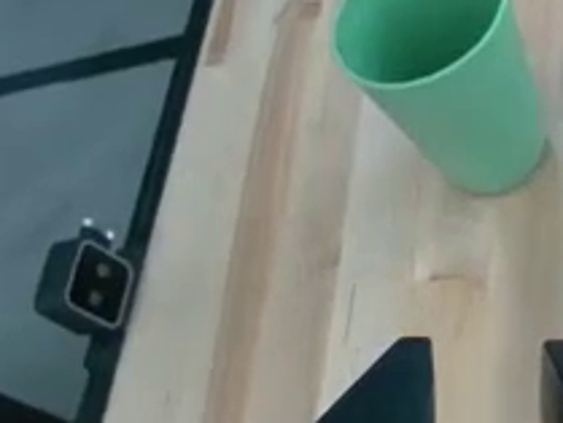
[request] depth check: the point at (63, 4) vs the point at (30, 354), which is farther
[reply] point at (63, 4)
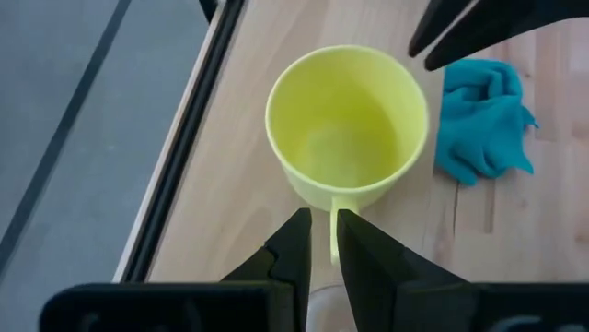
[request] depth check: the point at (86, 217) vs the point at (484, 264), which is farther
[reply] point at (86, 217)
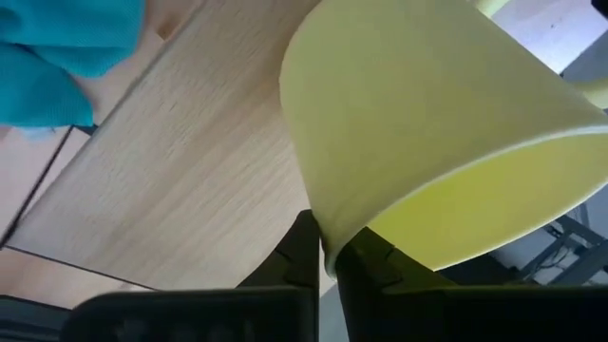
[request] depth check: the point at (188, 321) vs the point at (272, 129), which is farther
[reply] point at (272, 129)
